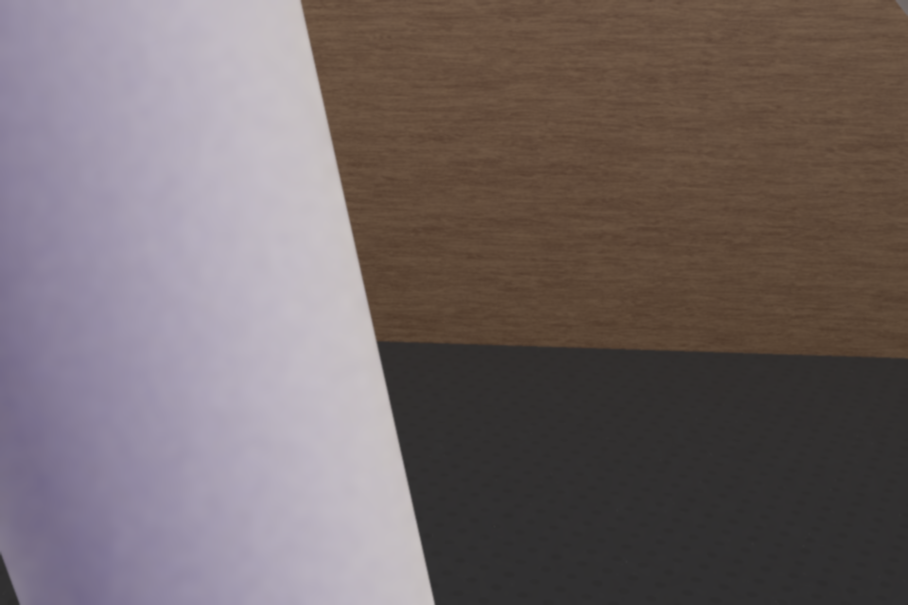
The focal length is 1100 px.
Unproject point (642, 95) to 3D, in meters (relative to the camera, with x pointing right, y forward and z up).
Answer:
(0.540, 3.142, 0.594)

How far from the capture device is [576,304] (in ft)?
10.94

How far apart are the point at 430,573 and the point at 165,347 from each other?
199.1 centimetres

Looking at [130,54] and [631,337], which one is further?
[631,337]

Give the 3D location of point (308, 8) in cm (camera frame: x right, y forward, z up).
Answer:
(-41.5, 314.1, 84.3)

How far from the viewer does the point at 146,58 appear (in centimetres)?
16.2

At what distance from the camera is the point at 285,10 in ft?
0.61

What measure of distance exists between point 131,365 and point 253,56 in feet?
0.17

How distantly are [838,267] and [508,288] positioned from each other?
3.205 ft

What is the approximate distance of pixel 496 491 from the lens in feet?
7.98

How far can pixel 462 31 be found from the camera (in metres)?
3.13

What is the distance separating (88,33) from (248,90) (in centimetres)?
2.7

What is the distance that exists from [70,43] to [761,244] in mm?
3233

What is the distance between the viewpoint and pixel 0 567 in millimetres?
2104

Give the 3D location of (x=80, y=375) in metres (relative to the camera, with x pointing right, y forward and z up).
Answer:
(-0.059, 0.172, -0.012)

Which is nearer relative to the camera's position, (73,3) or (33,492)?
(73,3)

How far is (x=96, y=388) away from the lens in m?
0.17

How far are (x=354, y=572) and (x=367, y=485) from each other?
1.6 centimetres

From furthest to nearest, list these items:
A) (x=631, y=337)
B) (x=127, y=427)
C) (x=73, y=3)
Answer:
(x=631, y=337) → (x=127, y=427) → (x=73, y=3)

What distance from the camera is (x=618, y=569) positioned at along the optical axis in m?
2.12

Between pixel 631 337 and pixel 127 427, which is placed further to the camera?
pixel 631 337

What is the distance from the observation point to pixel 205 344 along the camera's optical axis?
0.18 metres

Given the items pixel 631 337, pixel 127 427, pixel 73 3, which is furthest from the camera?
pixel 631 337
